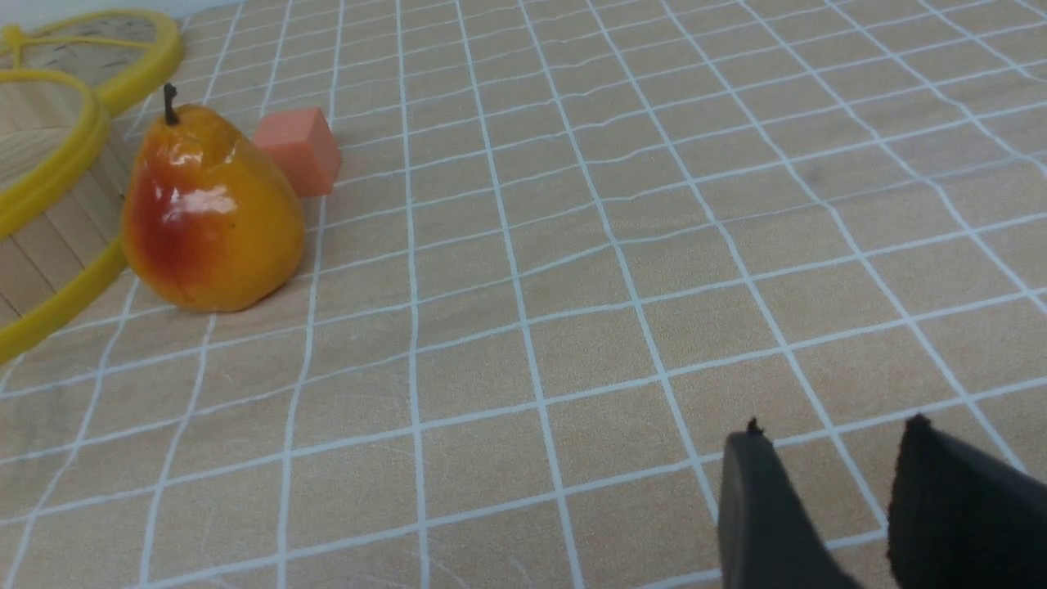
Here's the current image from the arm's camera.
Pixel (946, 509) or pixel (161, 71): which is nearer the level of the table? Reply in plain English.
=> It's pixel (161, 71).
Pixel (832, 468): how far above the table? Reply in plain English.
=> Its height is 0.0 cm.
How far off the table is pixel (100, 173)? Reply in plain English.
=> Its height is 4.7 cm.
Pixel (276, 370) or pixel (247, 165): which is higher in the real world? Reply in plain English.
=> It's pixel (247, 165).
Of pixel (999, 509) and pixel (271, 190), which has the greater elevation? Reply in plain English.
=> It's pixel (999, 509).
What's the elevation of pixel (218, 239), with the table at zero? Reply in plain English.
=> It's 4.4 cm up.
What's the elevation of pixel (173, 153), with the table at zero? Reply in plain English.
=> It's 7.7 cm up.
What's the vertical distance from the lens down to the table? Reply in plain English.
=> It's 21.3 cm up.
